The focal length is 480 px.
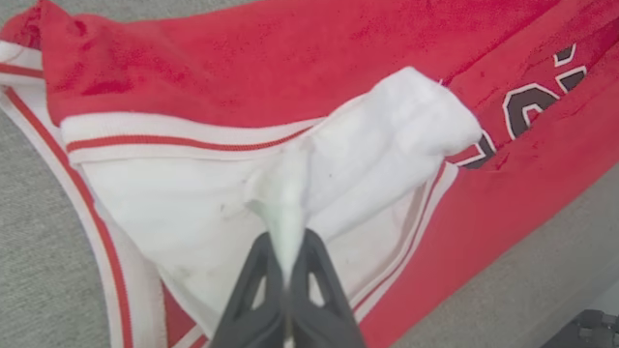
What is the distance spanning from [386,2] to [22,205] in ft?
0.65

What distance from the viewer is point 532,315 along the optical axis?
26.3 cm

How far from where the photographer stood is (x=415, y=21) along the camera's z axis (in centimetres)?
26.2

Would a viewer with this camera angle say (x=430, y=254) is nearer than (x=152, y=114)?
No

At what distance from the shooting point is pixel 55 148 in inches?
7.56

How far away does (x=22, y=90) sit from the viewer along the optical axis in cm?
19.1

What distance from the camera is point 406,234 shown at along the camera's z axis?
0.22 m

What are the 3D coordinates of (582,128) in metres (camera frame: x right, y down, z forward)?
(0.162, -0.027, 0.279)

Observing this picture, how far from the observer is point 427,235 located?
22.7cm

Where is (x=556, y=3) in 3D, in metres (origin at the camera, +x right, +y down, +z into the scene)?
(0.153, -0.105, 0.296)

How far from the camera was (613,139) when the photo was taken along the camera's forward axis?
28.7 cm

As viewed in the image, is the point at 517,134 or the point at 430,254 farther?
the point at 517,134

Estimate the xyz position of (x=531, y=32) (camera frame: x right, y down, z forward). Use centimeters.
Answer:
(13.0, -8.2, 27.9)

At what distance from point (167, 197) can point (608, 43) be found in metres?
0.30

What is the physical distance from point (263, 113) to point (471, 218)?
11.6 cm

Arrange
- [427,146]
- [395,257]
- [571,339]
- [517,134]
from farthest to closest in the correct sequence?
[571,339]
[517,134]
[395,257]
[427,146]

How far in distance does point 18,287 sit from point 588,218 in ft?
0.99

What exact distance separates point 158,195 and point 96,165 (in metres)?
0.03

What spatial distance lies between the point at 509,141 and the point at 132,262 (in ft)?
0.68

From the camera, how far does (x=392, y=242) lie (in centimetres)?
21.0

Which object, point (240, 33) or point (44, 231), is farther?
point (240, 33)

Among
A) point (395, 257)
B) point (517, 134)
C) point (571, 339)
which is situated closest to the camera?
point (395, 257)

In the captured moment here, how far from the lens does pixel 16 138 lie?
191 mm
